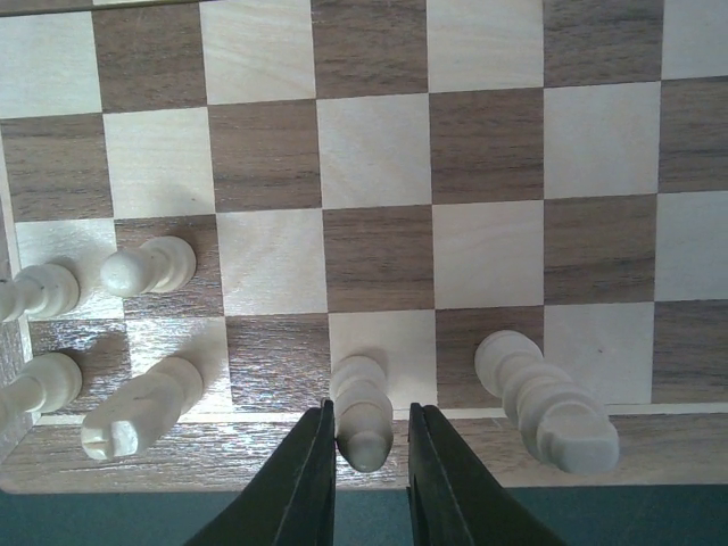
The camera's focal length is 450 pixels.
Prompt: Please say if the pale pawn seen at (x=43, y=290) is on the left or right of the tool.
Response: left

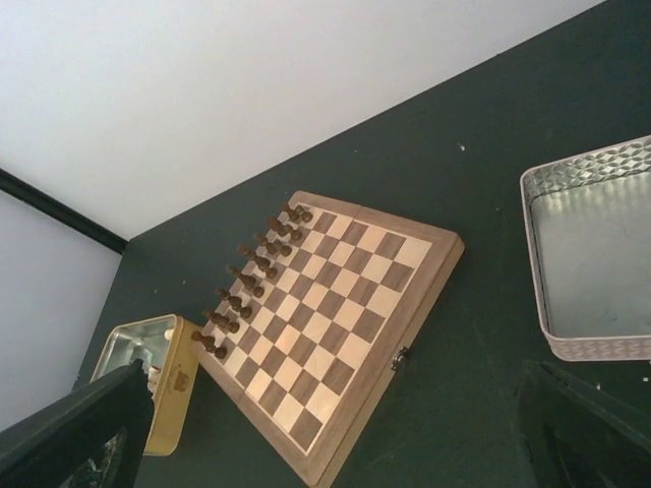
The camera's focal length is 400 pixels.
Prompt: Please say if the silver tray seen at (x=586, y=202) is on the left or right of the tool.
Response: right

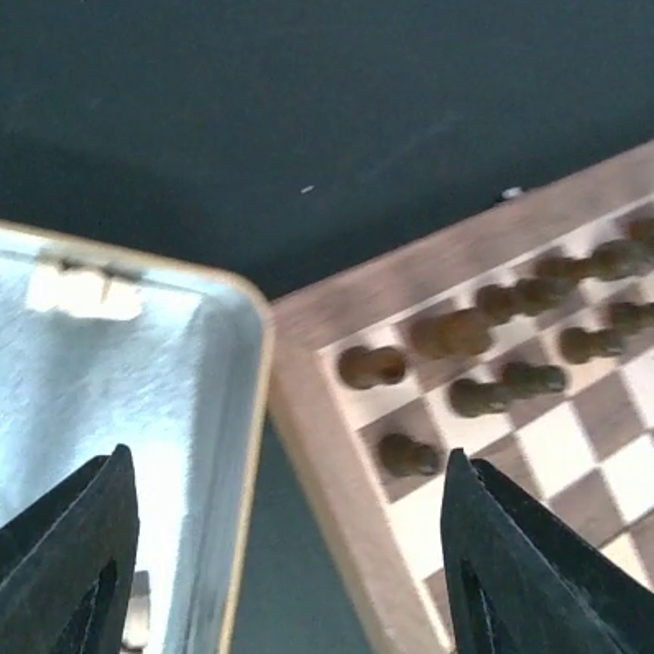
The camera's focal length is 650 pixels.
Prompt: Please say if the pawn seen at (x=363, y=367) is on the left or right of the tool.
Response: right

